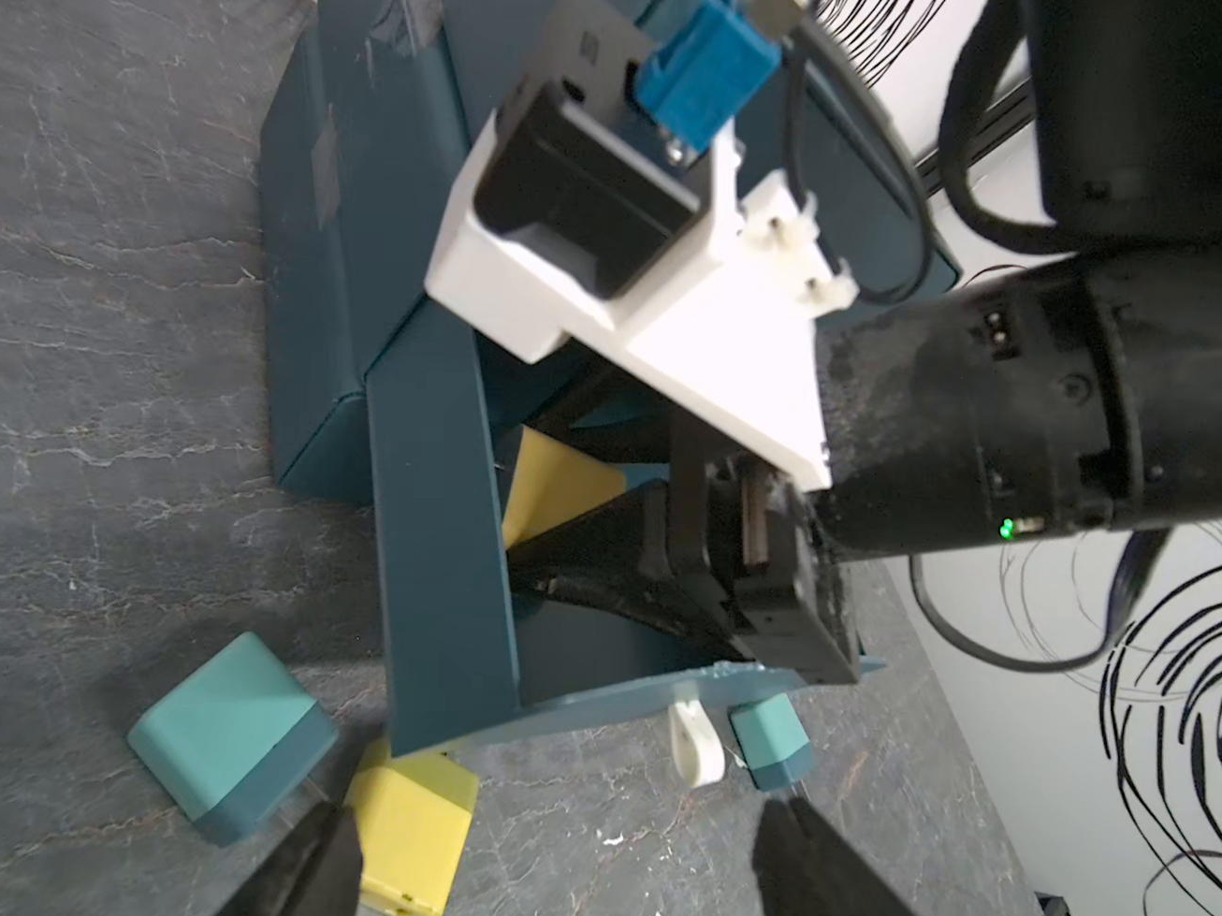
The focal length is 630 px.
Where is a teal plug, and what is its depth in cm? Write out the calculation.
Position in the image: (228, 740)
Endpoints: (185, 680), (286, 799)
Span in the image = √((286 − 185)² + (799 − 680)²) = 156 px
True span ≈ 4.5 cm
Distance from the camera = focal length × true span ÷ span in the image = 630 × 4.5 ÷ 156 = 18.2 cm
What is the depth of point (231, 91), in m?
0.35
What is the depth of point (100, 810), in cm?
18.2
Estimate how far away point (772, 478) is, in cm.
13.4
